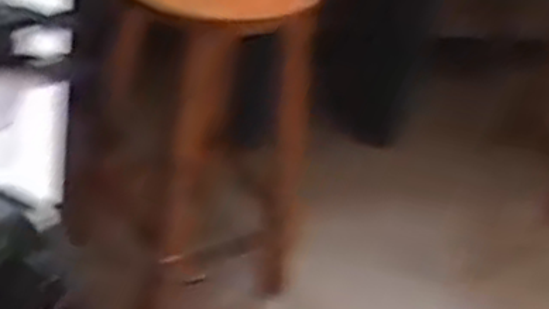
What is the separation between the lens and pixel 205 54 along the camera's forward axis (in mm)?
1540

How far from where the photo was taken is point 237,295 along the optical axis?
1725mm

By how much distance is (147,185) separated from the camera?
6.093 ft

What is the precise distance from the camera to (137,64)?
5.110ft

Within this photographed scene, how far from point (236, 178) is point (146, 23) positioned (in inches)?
20.57

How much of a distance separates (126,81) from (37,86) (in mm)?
680

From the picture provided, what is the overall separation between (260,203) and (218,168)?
101 mm

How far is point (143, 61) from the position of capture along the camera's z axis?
5.077 ft

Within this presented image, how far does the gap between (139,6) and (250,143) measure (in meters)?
0.473

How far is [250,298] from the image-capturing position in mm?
1751

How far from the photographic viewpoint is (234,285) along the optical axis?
172.7cm

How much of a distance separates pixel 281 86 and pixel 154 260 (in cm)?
34.5

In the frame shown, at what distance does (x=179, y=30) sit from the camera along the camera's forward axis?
1447 mm

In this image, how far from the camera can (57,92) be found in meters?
0.912

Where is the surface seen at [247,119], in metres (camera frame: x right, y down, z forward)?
(-0.046, -0.061, 1.745)

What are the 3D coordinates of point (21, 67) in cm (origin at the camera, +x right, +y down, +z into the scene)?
(-23.8, -8.2, 94.2)

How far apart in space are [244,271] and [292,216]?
17.7cm

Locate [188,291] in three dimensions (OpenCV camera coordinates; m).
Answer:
(-0.141, 0.224, 1.659)
